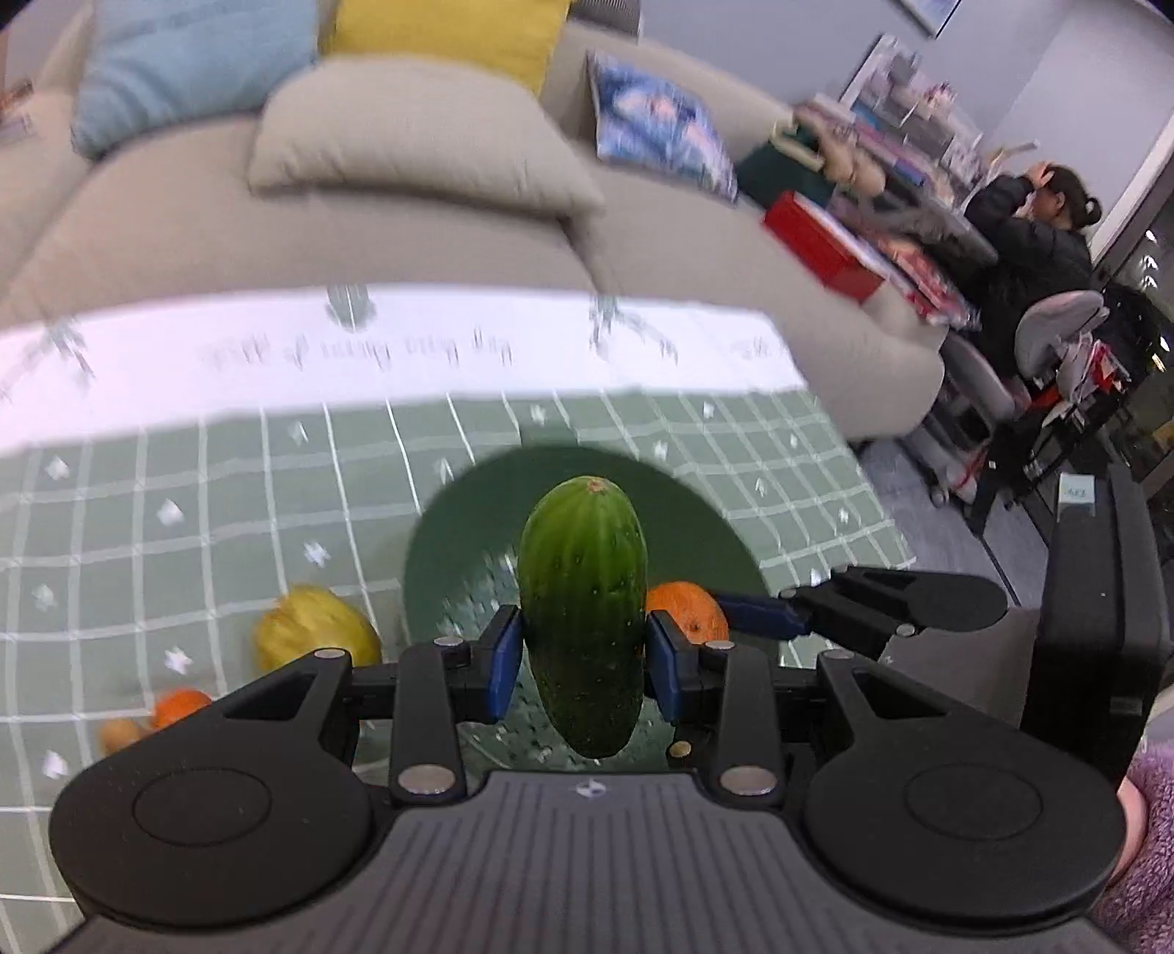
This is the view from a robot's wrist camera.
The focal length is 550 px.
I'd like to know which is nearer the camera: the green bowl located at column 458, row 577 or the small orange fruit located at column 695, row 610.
The small orange fruit.
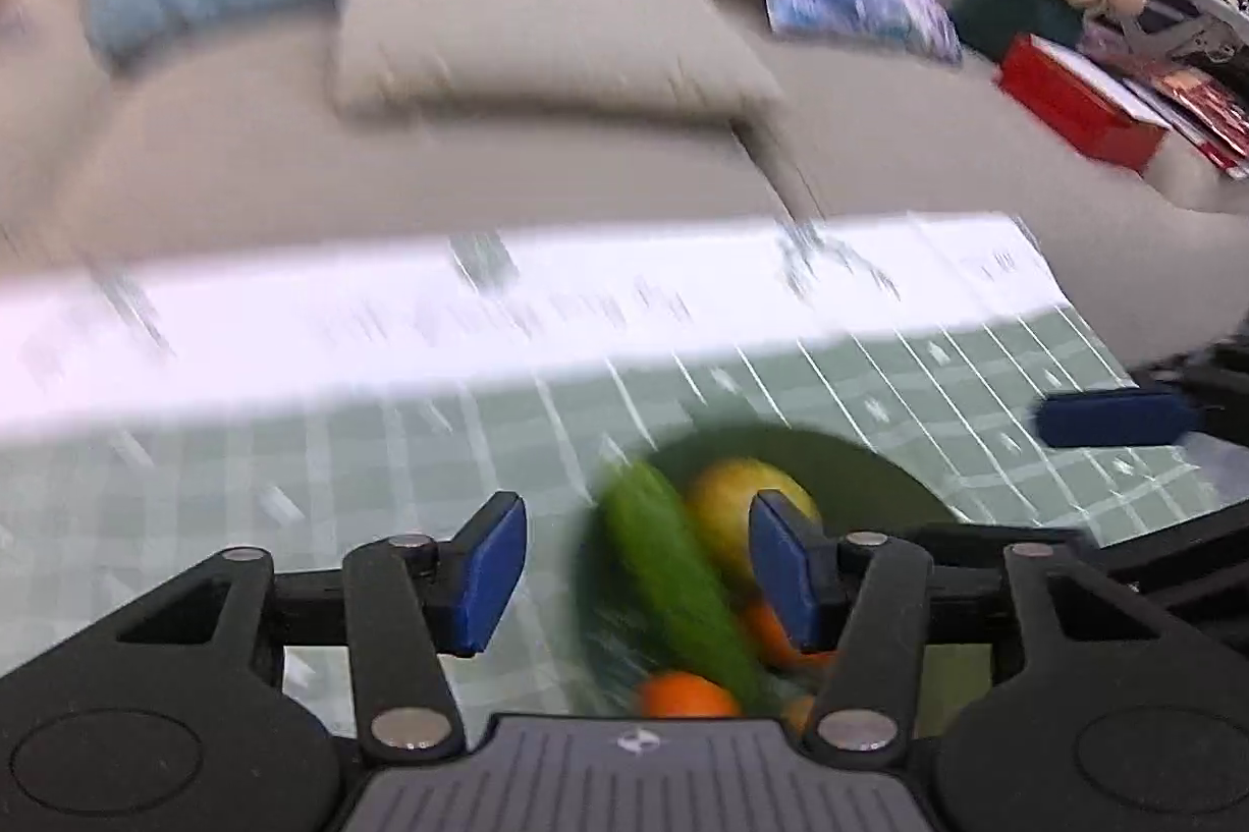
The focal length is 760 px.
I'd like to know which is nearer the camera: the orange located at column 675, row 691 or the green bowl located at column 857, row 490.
The orange.
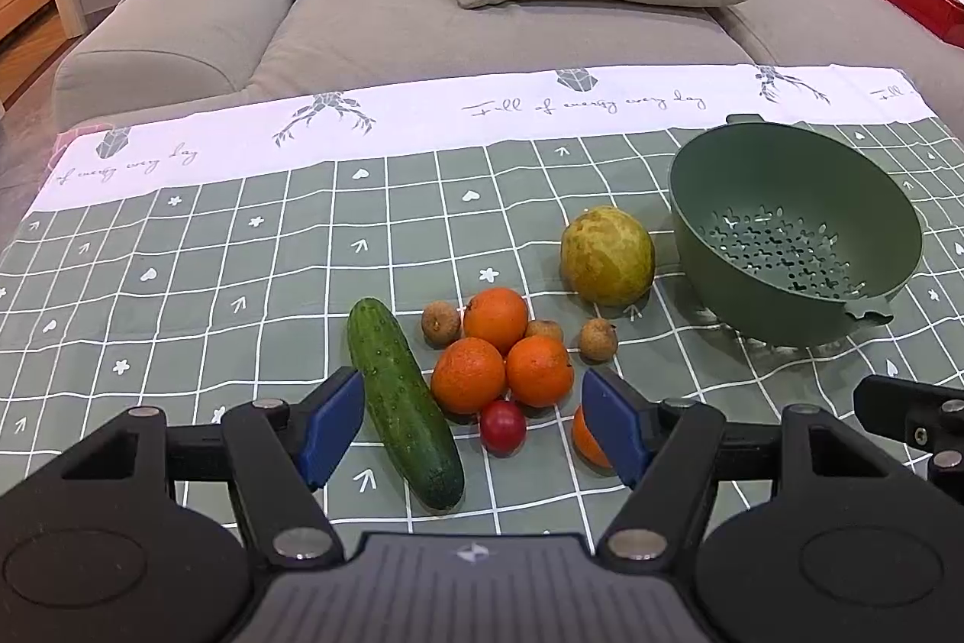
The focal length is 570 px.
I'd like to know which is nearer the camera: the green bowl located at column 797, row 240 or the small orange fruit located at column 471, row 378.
The small orange fruit.
